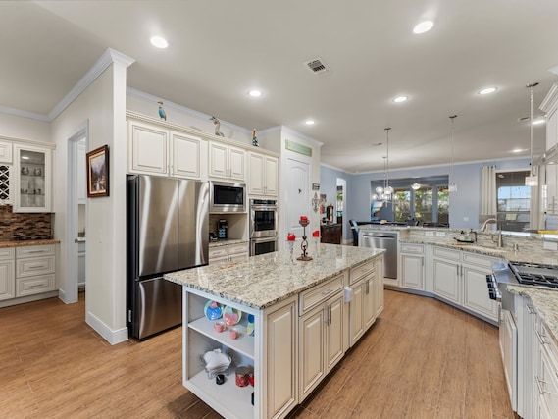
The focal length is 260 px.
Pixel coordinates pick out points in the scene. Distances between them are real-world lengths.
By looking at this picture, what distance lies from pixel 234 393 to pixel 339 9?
2793 mm

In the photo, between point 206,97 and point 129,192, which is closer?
point 129,192

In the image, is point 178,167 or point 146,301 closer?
point 146,301

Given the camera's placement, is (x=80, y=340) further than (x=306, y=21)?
Yes

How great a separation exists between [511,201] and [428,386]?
8.11 meters

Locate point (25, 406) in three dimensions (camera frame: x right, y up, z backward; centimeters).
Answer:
(-176, -137, -169)

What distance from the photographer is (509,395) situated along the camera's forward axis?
1944 mm

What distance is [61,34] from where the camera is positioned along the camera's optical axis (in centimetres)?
213

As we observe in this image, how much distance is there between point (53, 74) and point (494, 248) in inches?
224

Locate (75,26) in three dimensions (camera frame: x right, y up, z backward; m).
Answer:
(-1.70, 1.52, -2.05)

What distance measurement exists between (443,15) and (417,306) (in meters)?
3.37

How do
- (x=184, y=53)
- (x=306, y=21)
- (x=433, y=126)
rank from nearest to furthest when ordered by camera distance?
(x=306, y=21)
(x=184, y=53)
(x=433, y=126)

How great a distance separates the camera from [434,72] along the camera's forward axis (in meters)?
2.83

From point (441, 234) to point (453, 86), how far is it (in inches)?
90.3

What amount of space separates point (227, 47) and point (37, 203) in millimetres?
3793

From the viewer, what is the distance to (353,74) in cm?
287

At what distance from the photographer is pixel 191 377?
1.79 meters

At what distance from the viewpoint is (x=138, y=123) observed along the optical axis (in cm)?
270

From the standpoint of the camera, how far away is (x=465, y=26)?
214 centimetres

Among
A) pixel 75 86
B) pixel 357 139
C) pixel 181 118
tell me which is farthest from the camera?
pixel 357 139

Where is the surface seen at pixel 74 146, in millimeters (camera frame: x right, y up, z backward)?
(-2857, 872, -3429)

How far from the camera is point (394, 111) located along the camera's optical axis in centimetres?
395

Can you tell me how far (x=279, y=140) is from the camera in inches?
183
